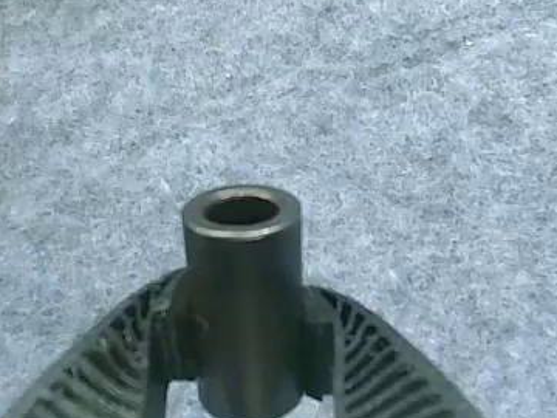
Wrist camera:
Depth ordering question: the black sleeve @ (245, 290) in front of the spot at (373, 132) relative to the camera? Yep.
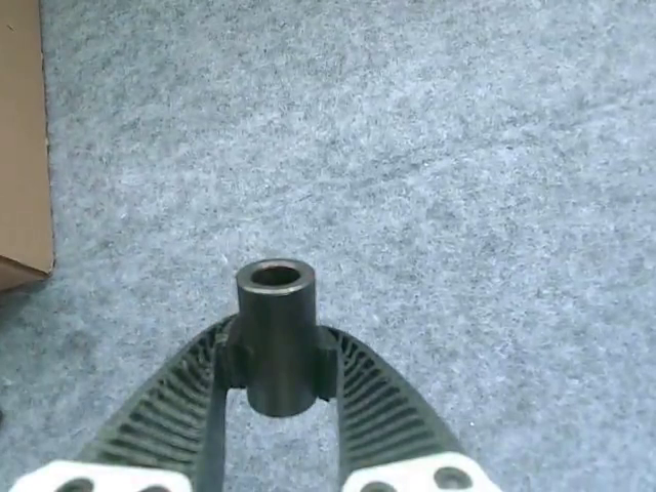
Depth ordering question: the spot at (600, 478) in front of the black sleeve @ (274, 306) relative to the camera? Nope.
